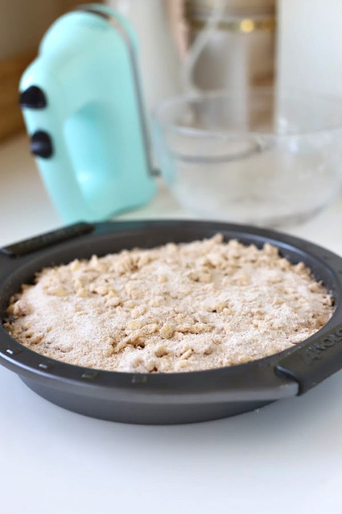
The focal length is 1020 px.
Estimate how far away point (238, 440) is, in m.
0.619
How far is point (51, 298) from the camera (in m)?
0.704
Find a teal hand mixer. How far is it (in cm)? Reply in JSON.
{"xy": [89, 115], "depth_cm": 91.2}
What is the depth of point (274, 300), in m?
0.688
